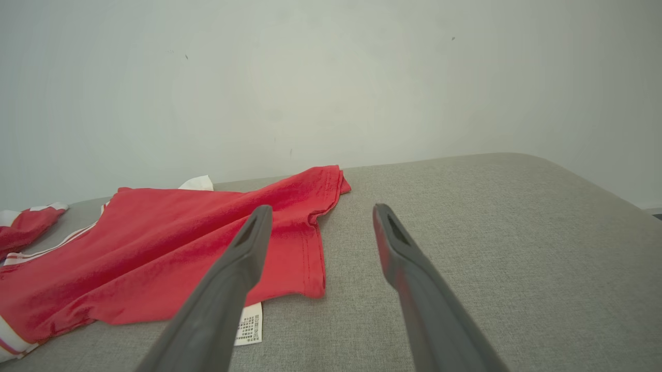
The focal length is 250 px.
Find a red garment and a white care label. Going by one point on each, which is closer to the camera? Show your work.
Red garment: pixel (118, 278), depth ~ 24.8 cm
White care label: pixel (249, 331), depth ~ 20.4 cm
Depths: 20.4 < 24.8
Answer: white care label
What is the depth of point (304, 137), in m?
0.62
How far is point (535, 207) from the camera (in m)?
0.29
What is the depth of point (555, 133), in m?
0.58
